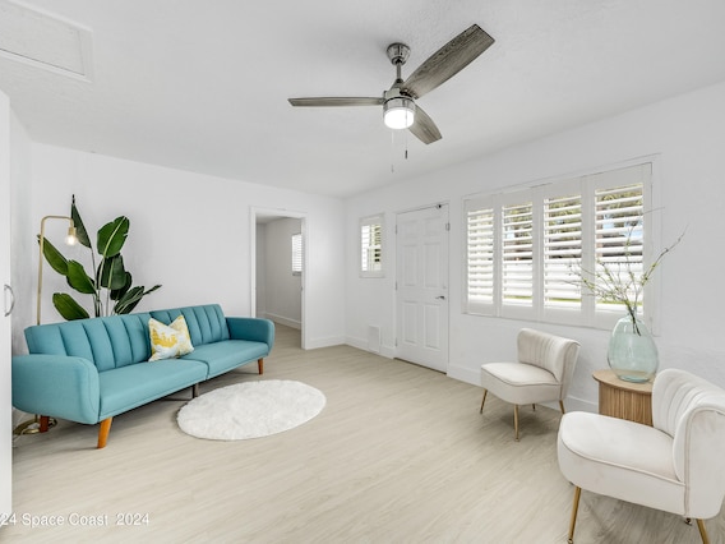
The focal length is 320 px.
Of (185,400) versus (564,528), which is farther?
(185,400)

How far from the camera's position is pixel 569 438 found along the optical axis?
1569 millimetres

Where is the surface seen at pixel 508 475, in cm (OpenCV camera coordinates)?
(94, 130, 201)

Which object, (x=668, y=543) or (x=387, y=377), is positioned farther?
(x=387, y=377)

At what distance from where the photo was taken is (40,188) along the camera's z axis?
11.5ft

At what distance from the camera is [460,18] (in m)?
1.62

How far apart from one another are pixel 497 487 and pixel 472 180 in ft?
9.81

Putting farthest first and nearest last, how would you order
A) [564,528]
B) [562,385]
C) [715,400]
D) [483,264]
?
[483,264], [562,385], [564,528], [715,400]

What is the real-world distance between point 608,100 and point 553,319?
186cm

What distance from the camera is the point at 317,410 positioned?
2976 mm

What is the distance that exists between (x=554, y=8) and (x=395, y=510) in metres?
2.72

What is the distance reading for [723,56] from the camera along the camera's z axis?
1.83m

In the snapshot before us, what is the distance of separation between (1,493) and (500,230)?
3.98m

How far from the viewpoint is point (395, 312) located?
4.81m

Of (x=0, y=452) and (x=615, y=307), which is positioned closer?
(x=0, y=452)

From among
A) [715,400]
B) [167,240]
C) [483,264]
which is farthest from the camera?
[167,240]

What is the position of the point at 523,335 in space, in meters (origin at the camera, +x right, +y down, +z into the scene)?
(1.52, 0.59, 2.92)

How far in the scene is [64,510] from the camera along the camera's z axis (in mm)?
1833

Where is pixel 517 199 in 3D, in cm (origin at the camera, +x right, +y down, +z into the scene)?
(160, -74, 322)

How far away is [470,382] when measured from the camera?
368 cm

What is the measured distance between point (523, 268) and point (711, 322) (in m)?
1.38

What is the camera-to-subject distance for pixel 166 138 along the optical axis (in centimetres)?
326

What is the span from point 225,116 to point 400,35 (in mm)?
1694
